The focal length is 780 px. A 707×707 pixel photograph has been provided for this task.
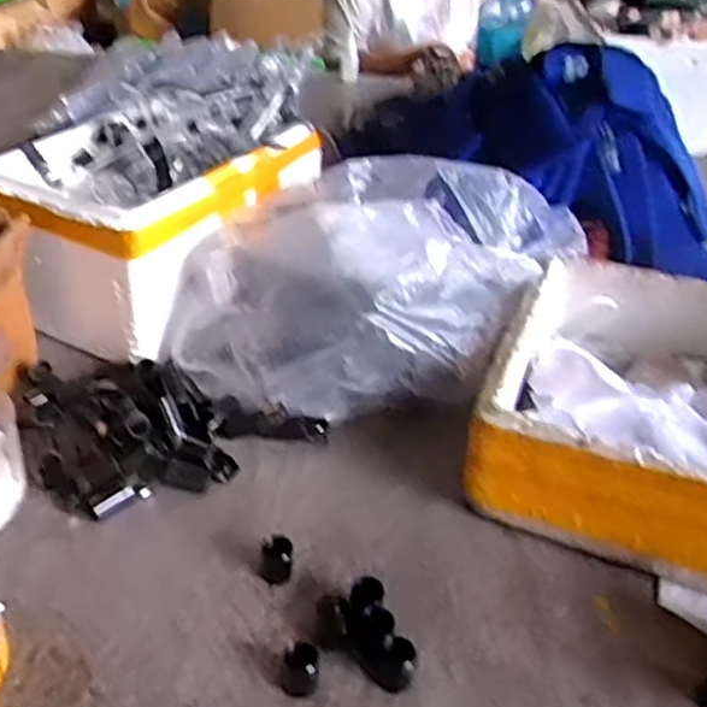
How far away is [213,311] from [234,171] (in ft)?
0.543

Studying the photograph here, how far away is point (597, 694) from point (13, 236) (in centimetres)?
55.9

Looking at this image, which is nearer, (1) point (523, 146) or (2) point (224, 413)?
(2) point (224, 413)

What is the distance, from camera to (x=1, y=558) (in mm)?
557

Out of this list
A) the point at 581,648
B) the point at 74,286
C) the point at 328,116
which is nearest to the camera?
the point at 581,648

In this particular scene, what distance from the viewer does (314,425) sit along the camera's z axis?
2.238 ft

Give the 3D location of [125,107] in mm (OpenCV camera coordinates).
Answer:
(-254, -274, 836)

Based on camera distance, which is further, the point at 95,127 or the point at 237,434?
the point at 95,127

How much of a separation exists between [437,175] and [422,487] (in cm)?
29.2

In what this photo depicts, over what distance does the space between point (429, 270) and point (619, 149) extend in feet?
1.113

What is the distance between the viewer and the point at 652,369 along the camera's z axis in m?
0.721

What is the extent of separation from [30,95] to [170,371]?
47.59 inches

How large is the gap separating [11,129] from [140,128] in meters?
1.038

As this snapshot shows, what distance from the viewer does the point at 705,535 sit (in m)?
0.538

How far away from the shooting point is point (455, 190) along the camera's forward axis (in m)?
0.729

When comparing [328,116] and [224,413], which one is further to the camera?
[328,116]

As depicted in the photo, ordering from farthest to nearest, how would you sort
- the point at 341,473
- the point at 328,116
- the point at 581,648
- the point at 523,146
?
1. the point at 328,116
2. the point at 523,146
3. the point at 341,473
4. the point at 581,648

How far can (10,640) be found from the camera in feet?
1.630

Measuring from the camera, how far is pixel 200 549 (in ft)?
1.917

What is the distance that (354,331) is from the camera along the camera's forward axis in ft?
2.123

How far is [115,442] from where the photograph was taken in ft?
2.082

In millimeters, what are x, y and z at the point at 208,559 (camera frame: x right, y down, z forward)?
(-108, 153, 578)

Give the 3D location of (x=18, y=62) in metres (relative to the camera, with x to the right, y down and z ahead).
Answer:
(-0.717, -0.625, 1.587)
